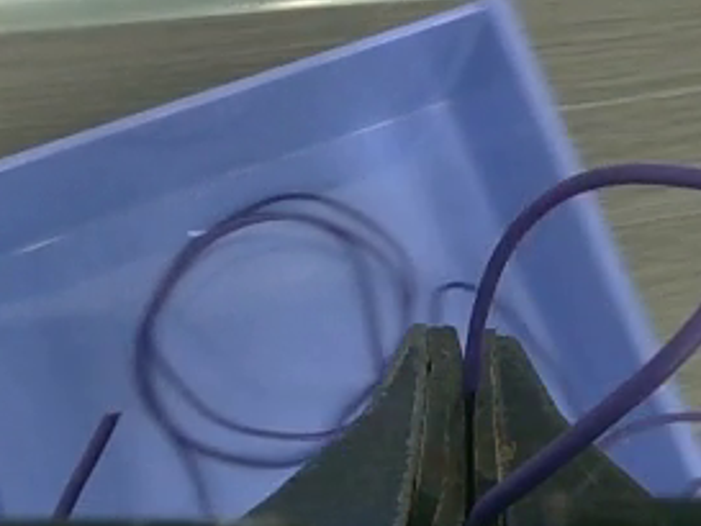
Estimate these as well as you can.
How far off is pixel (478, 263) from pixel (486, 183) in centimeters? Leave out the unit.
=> 2.4
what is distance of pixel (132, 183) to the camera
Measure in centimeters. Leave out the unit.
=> 27.9
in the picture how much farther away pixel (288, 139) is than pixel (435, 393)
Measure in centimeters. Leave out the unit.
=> 18.0
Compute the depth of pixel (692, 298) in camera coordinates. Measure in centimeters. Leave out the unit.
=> 31.0
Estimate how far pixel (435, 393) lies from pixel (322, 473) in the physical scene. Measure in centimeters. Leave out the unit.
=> 2.4
